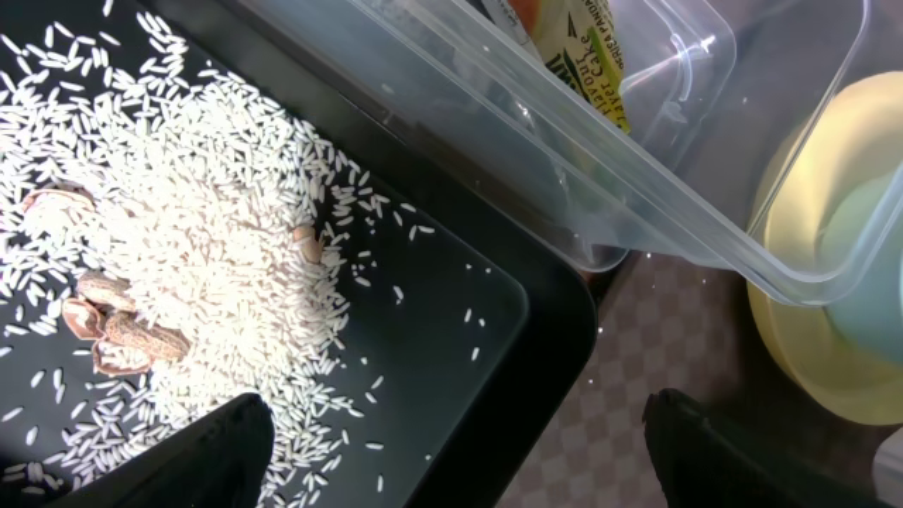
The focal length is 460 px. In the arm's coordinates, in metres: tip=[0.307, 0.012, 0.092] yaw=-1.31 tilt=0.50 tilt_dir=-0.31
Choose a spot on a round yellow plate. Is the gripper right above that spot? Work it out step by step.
Round yellow plate: at (854, 381)
Going straight down, the gripper lands at: (384, 326)
Offset right in the picture ~ 0.259 m
Offset up in the picture ~ -0.041 m
Picture right, in the arm's axes = (cos(yaw), sin(yaw)) = (cos(-1.31), sin(-1.31)) = (0.258, -0.966)
Picture up, in the arm's axes = (-sin(yaw), cos(yaw)) = (0.966, 0.258)
Move = offset right * picture right + offset up * picture up = 0.259 * (0.258, -0.966) + (-0.041) * (0.966, 0.258) = (0.027, -0.261) m
New position = tip + move = (0.307, 0.012) + (0.027, -0.261) = (0.334, -0.249) m
Length of the move = sqrt(0.027**2 + (-0.261)**2) = 0.262 m
Lined up (within 0.02 m)? 0.262 >= 0.02, so no
